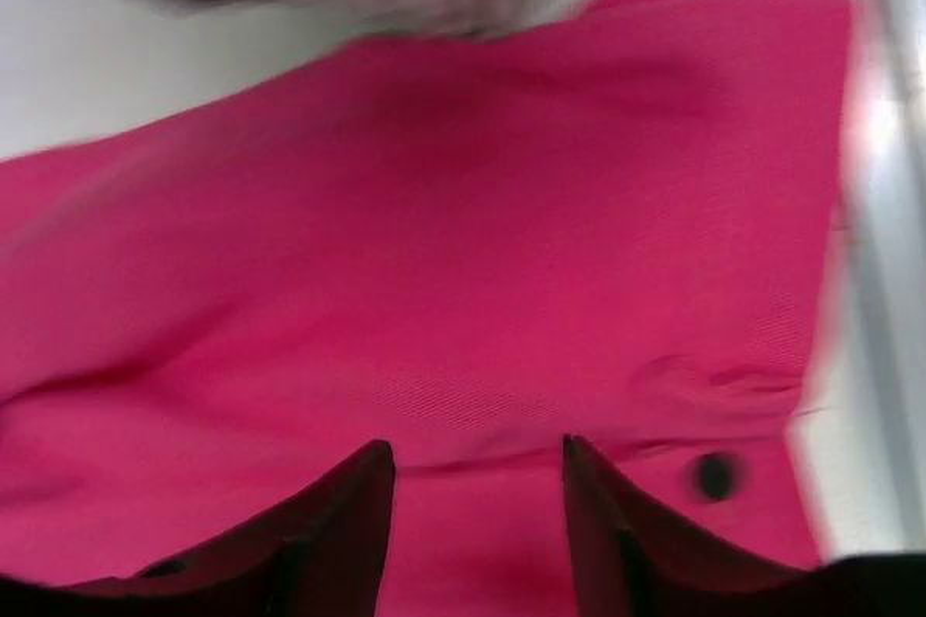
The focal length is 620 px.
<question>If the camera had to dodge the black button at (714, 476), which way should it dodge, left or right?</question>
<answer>left</answer>
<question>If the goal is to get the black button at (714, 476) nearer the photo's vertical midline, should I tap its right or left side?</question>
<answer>right</answer>
